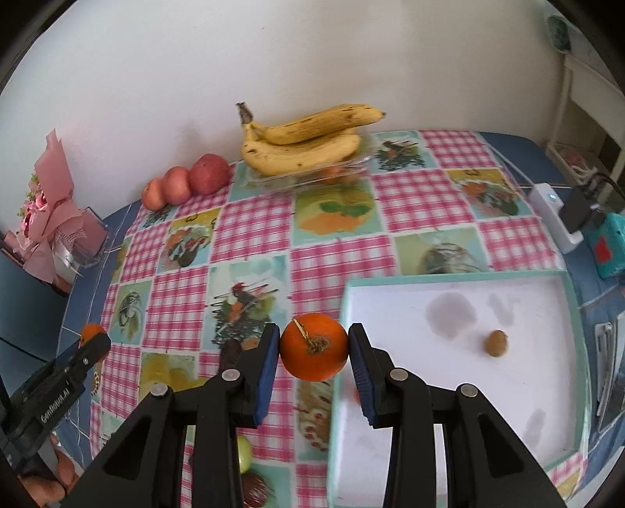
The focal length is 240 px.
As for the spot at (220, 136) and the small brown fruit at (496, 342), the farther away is the spot at (220, 136).
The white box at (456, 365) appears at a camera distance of 19 centimetres.
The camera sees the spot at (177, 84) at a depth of 30 centimetres.
